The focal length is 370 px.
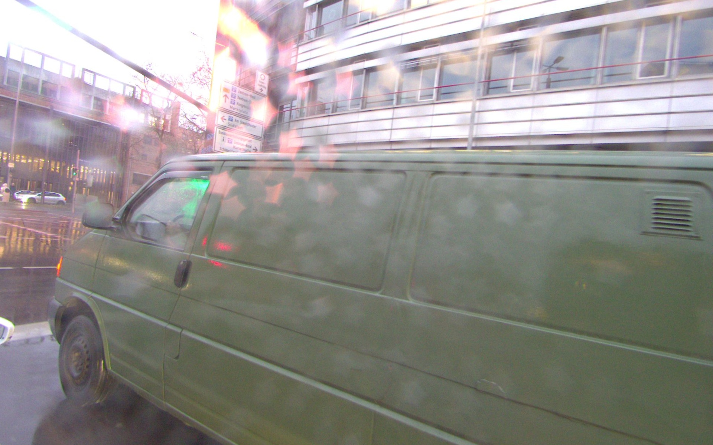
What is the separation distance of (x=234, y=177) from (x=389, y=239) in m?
1.16

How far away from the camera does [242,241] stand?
194 cm

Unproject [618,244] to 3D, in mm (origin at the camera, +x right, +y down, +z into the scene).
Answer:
(782, 34, 1102)

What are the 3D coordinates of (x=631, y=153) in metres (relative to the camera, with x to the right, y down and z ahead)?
(0.95, -0.27, 1.27)

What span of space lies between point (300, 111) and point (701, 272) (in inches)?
66.6

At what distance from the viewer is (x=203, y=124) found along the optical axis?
14.9 metres

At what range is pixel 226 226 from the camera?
2.06 metres

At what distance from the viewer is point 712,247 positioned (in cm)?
101

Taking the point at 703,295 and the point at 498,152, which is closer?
the point at 703,295

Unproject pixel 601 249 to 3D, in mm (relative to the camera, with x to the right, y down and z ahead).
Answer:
(741, 49, 1115)

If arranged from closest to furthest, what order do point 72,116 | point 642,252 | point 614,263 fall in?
point 614,263 → point 642,252 → point 72,116

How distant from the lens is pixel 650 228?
3.54 feet

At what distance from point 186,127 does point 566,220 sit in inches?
630

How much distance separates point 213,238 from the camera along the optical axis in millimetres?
2057

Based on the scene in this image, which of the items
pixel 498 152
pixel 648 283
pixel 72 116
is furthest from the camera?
pixel 72 116

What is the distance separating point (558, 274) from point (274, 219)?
128 centimetres

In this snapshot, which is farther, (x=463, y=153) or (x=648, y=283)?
(x=463, y=153)

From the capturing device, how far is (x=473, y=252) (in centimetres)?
121

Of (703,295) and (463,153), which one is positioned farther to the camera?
(463,153)

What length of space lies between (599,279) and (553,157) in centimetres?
47

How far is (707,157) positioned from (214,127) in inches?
626

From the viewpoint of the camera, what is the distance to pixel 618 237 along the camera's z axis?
3.60 feet

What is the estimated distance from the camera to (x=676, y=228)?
1.13 meters
